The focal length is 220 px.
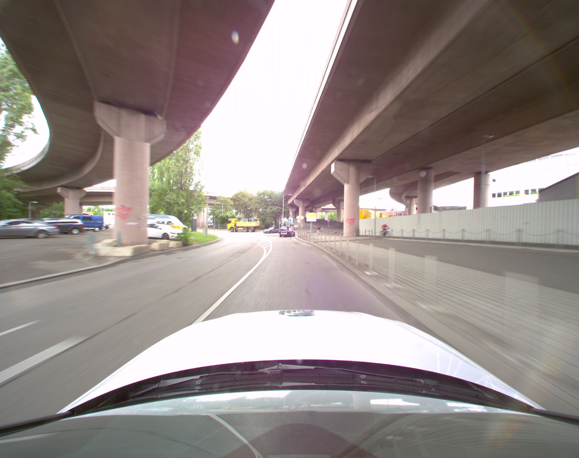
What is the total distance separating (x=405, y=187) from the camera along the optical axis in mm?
60452

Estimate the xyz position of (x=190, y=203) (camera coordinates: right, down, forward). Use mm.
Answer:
(-22575, -5214, 47627)

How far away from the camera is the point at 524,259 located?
8.00 meters

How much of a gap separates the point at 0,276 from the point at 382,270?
39.6ft

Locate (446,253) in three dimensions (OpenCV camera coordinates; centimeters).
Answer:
(733, 124, 1040)

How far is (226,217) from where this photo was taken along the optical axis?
68.4m

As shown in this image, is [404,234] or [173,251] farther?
[404,234]

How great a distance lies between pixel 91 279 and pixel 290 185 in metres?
58.9

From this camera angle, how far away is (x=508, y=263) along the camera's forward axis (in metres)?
7.54

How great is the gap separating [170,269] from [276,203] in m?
53.2

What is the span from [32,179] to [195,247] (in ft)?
181

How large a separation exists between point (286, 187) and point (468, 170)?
45.9 metres

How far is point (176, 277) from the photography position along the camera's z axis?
22.5 feet

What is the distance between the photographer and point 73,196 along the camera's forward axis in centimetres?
4378

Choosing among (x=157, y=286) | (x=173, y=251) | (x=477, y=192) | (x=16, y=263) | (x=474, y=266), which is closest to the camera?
(x=157, y=286)

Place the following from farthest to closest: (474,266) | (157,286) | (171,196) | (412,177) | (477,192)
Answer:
1. (171,196)
2. (412,177)
3. (477,192)
4. (474,266)
5. (157,286)

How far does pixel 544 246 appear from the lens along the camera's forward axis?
1141cm

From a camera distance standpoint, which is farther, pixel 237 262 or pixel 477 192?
pixel 477 192

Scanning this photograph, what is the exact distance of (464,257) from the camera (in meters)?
8.98

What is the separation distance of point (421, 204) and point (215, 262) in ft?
103

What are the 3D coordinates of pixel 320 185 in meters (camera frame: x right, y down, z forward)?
(5.98, -9.40, 48.40)

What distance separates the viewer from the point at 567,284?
5013 mm
